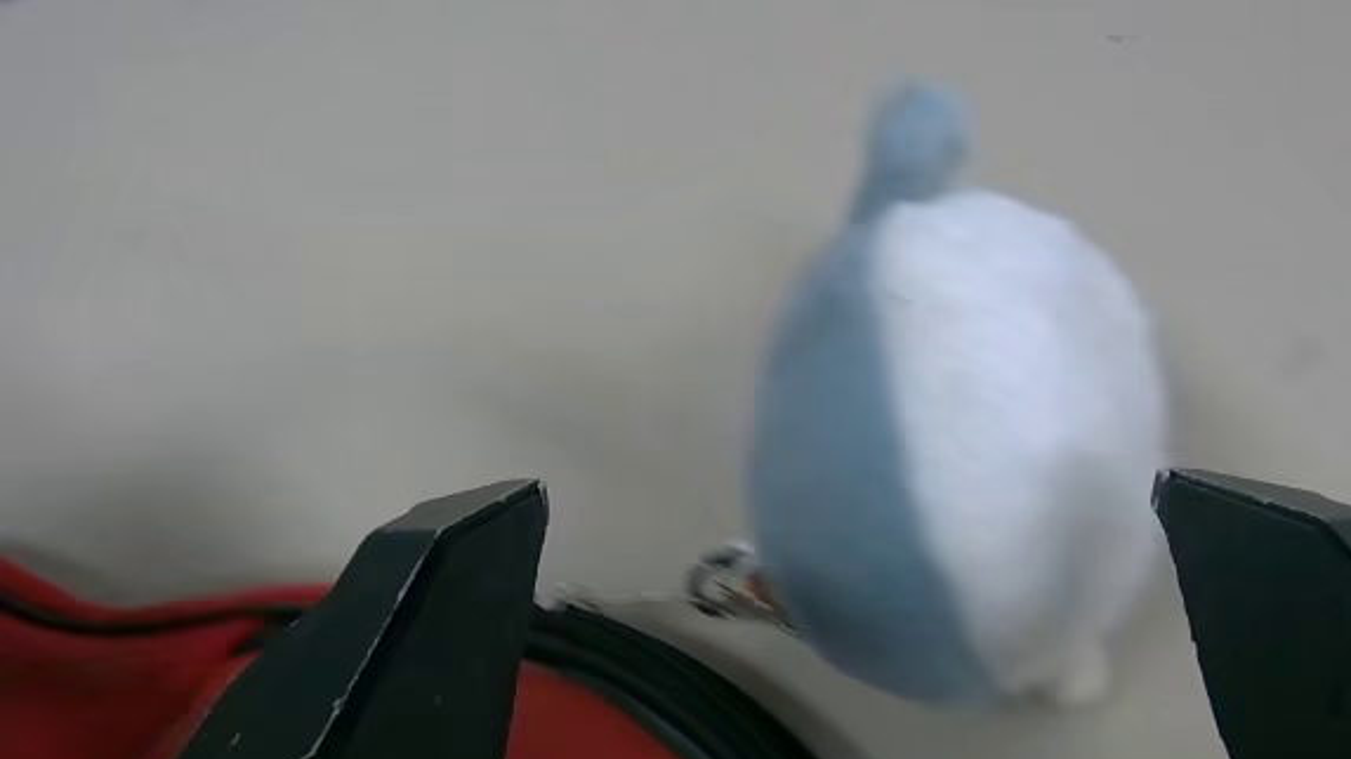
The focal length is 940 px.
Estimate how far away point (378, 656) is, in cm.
6.4
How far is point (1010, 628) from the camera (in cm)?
12.0
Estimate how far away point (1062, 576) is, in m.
0.122
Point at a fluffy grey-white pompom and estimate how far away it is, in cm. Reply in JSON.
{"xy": [967, 446], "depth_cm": 11.6}
